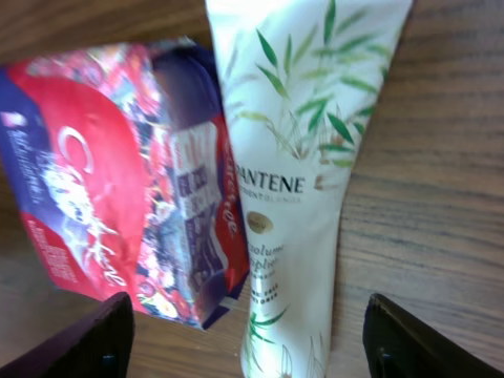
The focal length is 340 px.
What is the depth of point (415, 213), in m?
0.15
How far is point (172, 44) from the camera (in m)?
0.12
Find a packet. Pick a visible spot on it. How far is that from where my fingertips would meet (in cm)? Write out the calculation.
Where the fingertips would meet: pixel (246, 312), depth ~ 9.5 cm
Packet: pixel (104, 113), depth ~ 12.8 cm
Ahead = object depth - fingertip depth = 12.8 - 9.5 = 3.3 cm
Right of the fingertips ~ -5.3 cm
Down from the fingertips ~ -6.2 cm
Distance = sqrt(ahead**2 + right**2 + down**2) = sqrt(3.3**2 + (-5.3)**2 + (-6.2)**2) = 8.8 cm
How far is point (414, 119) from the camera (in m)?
0.14
